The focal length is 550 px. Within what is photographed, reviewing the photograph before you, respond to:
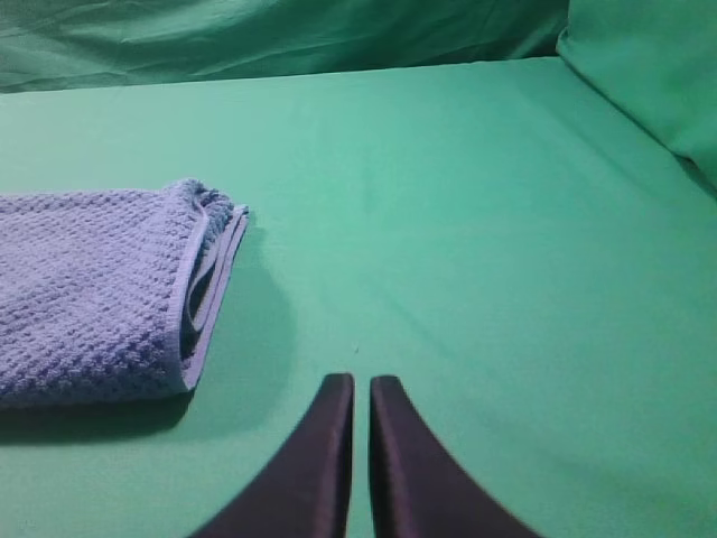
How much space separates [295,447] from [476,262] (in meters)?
0.286

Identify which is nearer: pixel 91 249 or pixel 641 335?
pixel 641 335

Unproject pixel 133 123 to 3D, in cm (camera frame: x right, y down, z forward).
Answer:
(-23.6, -14.0, 59.1)

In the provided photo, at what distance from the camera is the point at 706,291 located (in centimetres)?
32.1

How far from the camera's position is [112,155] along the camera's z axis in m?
0.532

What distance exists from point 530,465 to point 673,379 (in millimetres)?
90

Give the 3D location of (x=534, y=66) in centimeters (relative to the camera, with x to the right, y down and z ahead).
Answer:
(19.7, -21.0, 61.9)

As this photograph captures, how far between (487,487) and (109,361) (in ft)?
0.613

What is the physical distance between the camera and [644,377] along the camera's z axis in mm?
277

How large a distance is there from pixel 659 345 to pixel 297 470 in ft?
0.885

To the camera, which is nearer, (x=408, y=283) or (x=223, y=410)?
(x=223, y=410)

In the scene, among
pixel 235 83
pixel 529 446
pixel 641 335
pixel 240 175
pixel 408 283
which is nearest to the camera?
pixel 529 446

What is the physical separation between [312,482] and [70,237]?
0.356 meters

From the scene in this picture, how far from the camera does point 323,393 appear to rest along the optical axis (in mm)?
107

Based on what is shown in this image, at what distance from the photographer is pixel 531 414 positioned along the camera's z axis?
26.6 centimetres

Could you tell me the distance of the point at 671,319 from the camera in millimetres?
306

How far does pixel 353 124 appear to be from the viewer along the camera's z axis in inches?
21.36

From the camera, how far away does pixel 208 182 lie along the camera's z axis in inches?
18.74

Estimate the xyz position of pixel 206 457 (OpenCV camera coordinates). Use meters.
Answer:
(-0.071, 0.095, 0.263)

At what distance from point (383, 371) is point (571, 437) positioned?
0.312ft

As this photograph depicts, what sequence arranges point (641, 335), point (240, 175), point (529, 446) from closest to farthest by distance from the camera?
point (529, 446) < point (641, 335) < point (240, 175)

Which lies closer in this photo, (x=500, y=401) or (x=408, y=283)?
(x=500, y=401)

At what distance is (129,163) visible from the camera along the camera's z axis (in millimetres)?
516
